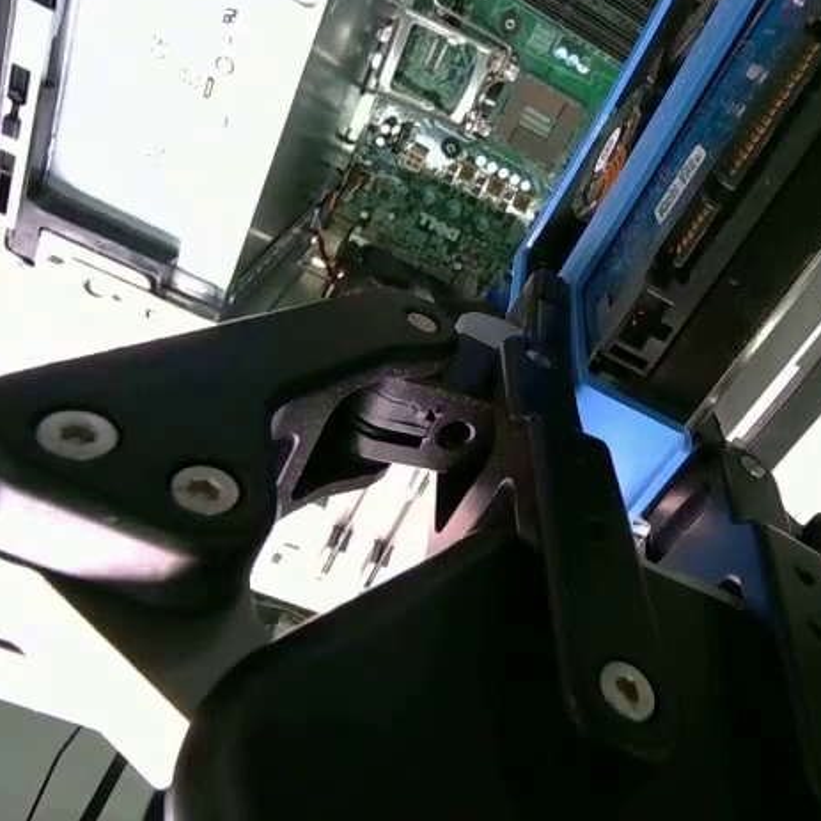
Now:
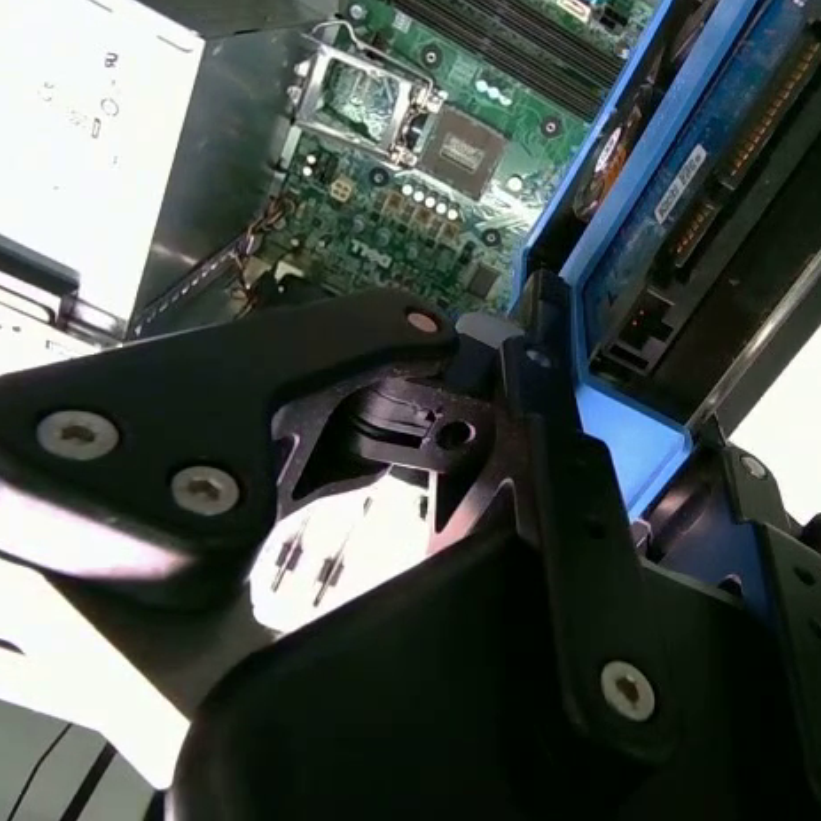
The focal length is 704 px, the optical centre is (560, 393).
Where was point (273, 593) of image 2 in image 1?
[325, 575]
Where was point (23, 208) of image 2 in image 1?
[127, 172]
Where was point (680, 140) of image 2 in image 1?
on the gripper
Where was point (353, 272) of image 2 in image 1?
[420, 245]
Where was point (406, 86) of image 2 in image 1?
[484, 53]
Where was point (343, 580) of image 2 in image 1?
[393, 561]
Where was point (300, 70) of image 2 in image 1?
[383, 35]
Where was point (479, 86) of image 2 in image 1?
[558, 53]
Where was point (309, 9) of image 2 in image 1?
out of view
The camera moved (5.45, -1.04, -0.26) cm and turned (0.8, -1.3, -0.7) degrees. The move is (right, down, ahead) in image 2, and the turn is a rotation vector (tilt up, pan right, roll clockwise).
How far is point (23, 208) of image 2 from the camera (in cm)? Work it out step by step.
Same point in image 1: (127, 172)
Lens distortion: small
Without the rotation = (127, 172) rotated by (-0.8, 1.3, 0.7) degrees = (153, 181)
Parallax in x = 153 − 23 = 130 px
Pixels from centre = 153 − 560 = -407 px
Depth = (focal length × move right − pixels from centre × move ahead) ÷ parallax = (704 × 5.45 − (-407) × (-0.26)) ÷ 130 = (3836.8 − 105.82) ÷ 130 = 3730.98 ÷ 130 = 28.7 cm
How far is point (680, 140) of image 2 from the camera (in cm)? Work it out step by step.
Same point in image 1: it moves with the camera, so can't triangulate
Estimated depth ≈ 14.0 cm
